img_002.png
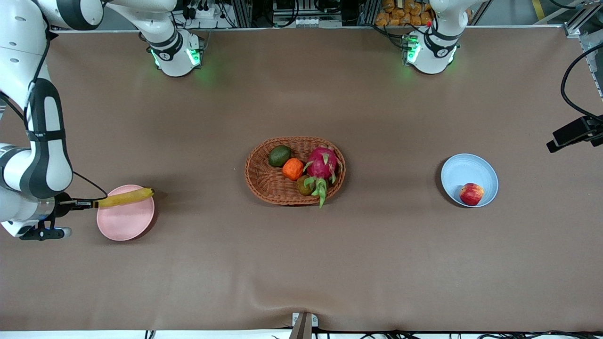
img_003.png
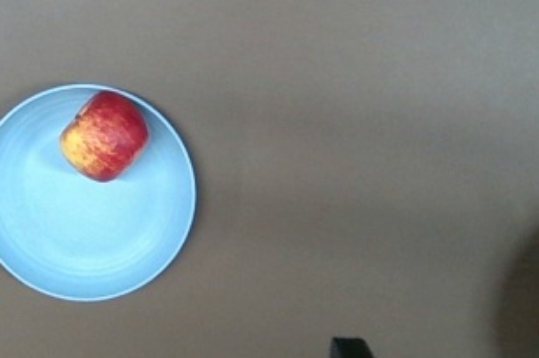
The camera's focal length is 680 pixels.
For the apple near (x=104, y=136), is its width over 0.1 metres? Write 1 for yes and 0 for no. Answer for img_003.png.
0
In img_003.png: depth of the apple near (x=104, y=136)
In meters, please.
0.554 metres
